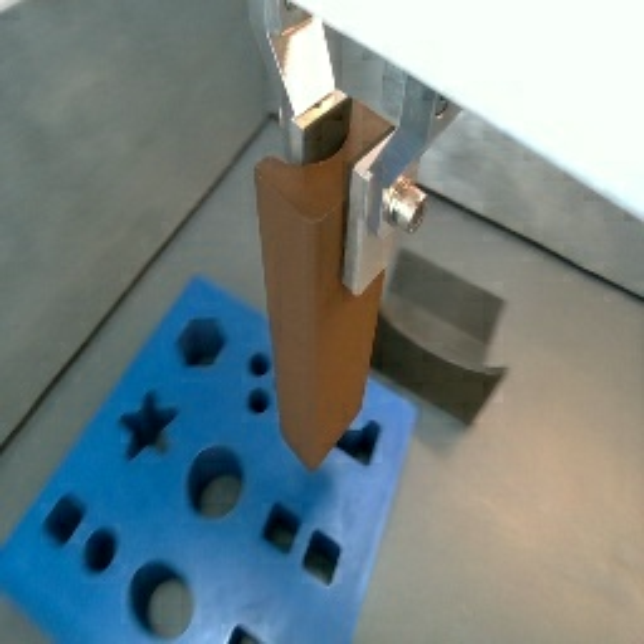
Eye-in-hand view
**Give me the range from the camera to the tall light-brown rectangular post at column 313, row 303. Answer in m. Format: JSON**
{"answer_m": 0.147}

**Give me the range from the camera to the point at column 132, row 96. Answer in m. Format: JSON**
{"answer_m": 0.371}

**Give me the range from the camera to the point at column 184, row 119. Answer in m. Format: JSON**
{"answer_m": 0.441}

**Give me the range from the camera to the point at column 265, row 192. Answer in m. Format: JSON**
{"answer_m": 0.135}

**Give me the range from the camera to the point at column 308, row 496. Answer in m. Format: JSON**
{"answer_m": 0.294}

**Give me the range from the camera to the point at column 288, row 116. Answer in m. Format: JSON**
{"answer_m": 0.128}

